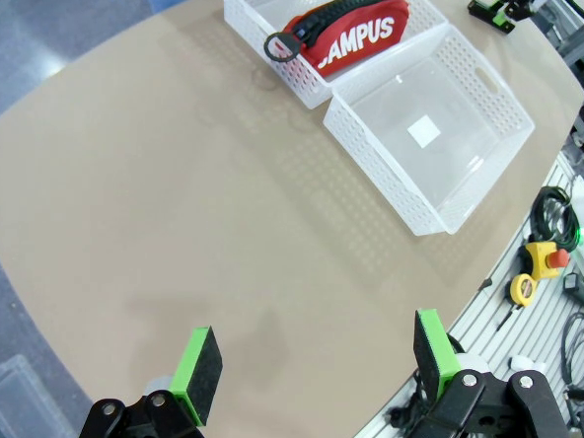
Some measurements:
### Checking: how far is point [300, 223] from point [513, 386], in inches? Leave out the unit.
13

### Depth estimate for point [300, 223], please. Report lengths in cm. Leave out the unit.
41

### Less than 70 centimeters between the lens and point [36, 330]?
No.

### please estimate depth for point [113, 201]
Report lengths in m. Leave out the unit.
0.37

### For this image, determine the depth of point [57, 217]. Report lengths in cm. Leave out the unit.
35

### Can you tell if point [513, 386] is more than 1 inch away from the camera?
Yes.

